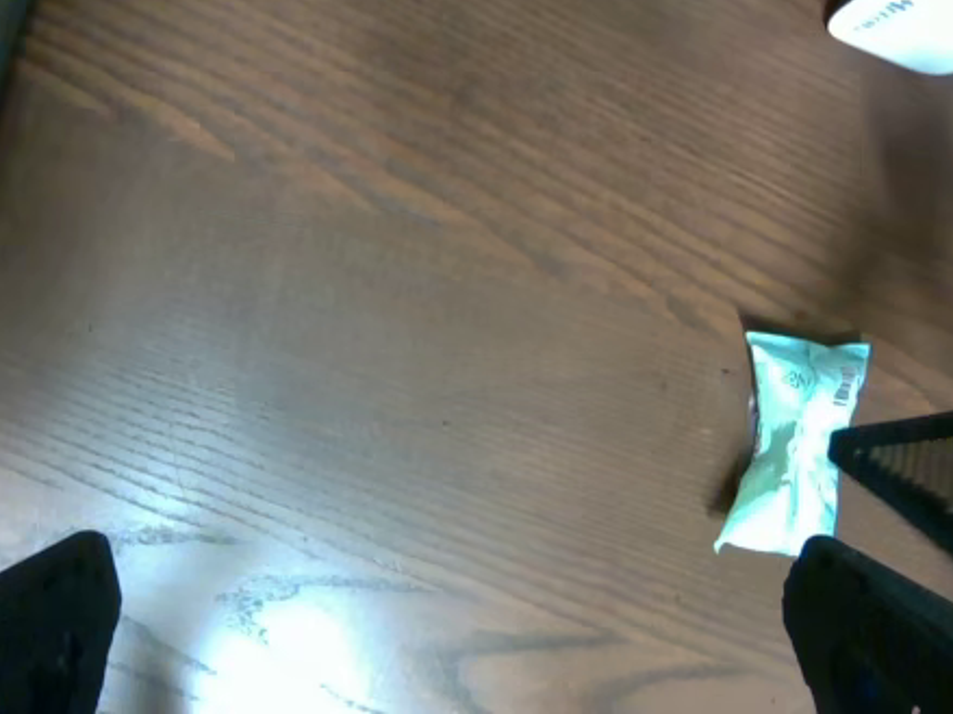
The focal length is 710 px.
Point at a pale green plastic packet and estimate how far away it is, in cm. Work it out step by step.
Position in the image: (812, 376)
Edge pixels: (776, 553), (809, 340)
Size in the image = √((809 - 776)² + (553 - 340)²) = 216 px
Actual size ≈ 12.7 cm
Distance from the camera = focal length × actual size / size in the image = 710 × 12.7 / 216 = 41.7 cm
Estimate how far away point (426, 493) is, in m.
0.379
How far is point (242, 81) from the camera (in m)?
0.347
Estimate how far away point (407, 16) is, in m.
0.360
